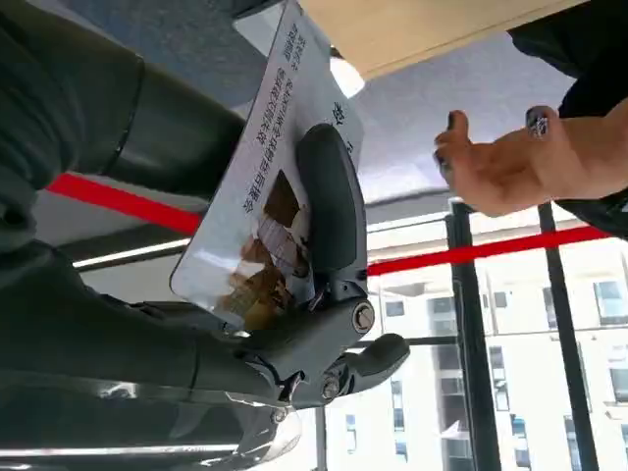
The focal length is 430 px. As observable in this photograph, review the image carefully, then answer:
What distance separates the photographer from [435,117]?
2.177 m

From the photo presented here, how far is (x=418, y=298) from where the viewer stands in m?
3.409

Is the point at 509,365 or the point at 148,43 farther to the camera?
the point at 509,365

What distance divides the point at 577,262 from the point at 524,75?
1.650 meters

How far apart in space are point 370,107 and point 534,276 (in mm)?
1848

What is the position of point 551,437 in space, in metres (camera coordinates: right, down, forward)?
(1.574, 1.336, 2.704)

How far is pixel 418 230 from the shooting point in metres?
3.571

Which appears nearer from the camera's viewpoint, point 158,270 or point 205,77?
point 205,77

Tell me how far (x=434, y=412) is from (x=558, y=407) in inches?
33.53

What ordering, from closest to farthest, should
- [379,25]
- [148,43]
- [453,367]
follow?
1. [379,25]
2. [148,43]
3. [453,367]

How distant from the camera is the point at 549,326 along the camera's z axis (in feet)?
9.404

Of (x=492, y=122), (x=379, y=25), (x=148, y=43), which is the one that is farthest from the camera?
(x=492, y=122)

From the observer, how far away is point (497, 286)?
310.4cm

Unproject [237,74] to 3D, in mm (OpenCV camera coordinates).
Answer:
(-313, -667, 1770)

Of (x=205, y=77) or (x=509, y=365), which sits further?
(x=509, y=365)

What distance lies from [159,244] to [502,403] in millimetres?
2912

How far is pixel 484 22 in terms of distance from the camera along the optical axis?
19.43 inches

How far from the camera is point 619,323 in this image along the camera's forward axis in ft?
8.743

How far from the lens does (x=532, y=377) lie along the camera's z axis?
2.848 m

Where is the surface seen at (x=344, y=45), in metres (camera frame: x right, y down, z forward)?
(0.038, -0.234, 0.522)

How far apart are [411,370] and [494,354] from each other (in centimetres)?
63.6

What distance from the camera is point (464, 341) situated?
9.907 ft

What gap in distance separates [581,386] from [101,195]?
119.12 inches
